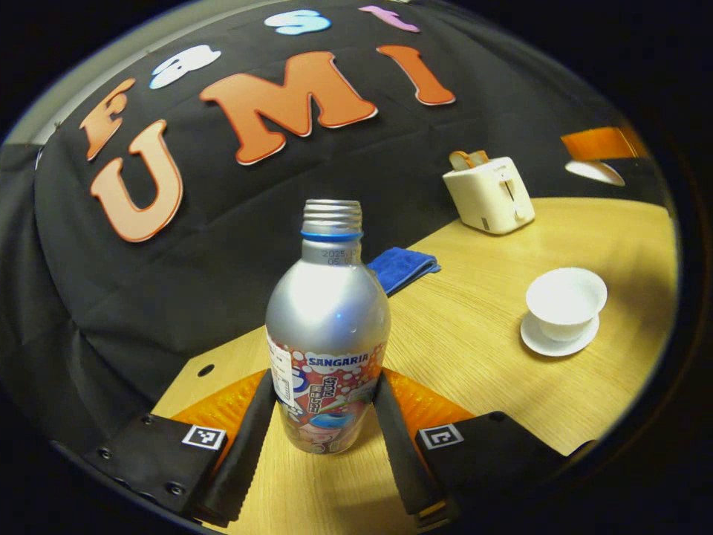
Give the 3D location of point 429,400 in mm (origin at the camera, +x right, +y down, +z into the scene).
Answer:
(40, 75, 99)

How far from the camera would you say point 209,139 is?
0.41 metres

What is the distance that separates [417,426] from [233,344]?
23.49 inches

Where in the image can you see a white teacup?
(565, 297)

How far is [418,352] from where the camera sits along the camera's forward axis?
277 millimetres

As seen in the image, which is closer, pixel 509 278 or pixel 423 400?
pixel 423 400

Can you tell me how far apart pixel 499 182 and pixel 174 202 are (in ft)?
2.44

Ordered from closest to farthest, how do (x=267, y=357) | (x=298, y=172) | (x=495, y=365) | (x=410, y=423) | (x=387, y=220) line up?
(x=410, y=423) → (x=495, y=365) → (x=267, y=357) → (x=298, y=172) → (x=387, y=220)

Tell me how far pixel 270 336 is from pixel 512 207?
0.54 meters

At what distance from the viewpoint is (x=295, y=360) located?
92 mm

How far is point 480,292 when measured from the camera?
332 mm

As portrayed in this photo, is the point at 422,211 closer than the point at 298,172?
No

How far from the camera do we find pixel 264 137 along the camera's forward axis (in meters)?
0.45

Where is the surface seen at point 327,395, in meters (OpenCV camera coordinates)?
(-0.011, 0.069, 0.097)

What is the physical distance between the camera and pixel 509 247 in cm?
40.7

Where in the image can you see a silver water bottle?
[327,319]

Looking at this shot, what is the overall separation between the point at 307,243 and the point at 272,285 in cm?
51.6

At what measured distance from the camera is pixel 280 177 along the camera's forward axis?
19.33 inches

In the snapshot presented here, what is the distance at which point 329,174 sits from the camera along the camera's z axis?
523mm
